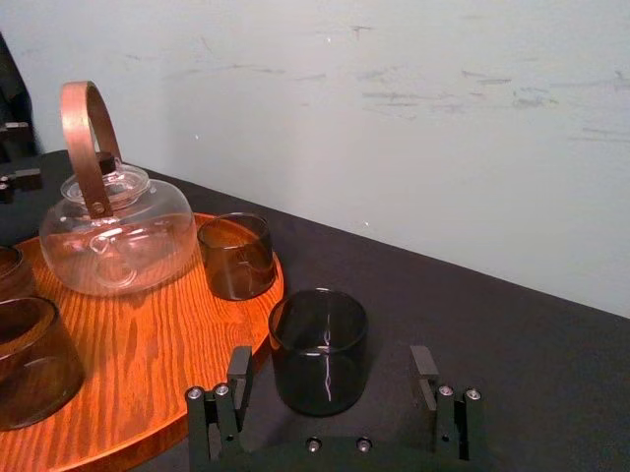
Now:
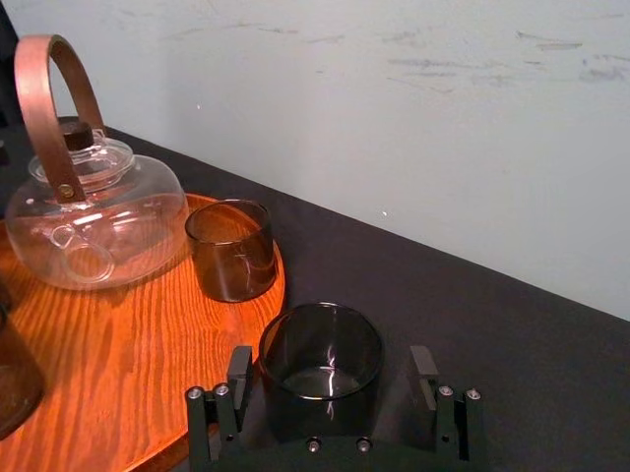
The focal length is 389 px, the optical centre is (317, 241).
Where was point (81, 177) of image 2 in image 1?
[109, 197]
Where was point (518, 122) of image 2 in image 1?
[470, 141]
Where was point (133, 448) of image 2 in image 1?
[166, 413]
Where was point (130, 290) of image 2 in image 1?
[148, 294]
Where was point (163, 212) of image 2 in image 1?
[174, 229]
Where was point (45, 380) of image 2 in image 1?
[84, 367]
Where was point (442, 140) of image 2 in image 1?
[411, 158]
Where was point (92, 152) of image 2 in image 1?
[112, 177]
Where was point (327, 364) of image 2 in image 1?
[324, 343]
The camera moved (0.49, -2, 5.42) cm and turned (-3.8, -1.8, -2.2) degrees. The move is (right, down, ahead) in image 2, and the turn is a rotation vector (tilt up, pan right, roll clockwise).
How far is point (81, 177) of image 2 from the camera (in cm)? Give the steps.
Same point in image 1: (109, 197)
Lens distortion: small
Without the rotation = (109, 197) rotated by (3.8, 1.8, 2.2) degrees = (125, 164)
Parallax in x = 125 - 81 = 44 px
Pixels from centre = 125 - 317 = -192 px
Depth = (focal length * move right - pixels from centre * move ahead) / parallax = (389 * 0.49 - (-192) * 5.42) / 44 = (190.61 - (-1040.64)) / 44 = 1231.25 / 44 = 28.0 cm
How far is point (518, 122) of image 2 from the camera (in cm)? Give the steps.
Same point in image 1: (470, 141)
Lens distortion: small
Without the rotation = (470, 141) rotated by (3.8, 1.8, 2.2) degrees = (492, 118)
Parallax in x = 492 - 518 = -26 px
Pixels from centre = 492 - 317 = 175 px
Depth = (focal length * move right - pixels from centre * move ahead) / parallax = (389 * 0.49 - 175 * 5.42) / (-26) = (190.61 - 948.5) / (-26) = -757.89 / (-26) = 29.1 cm
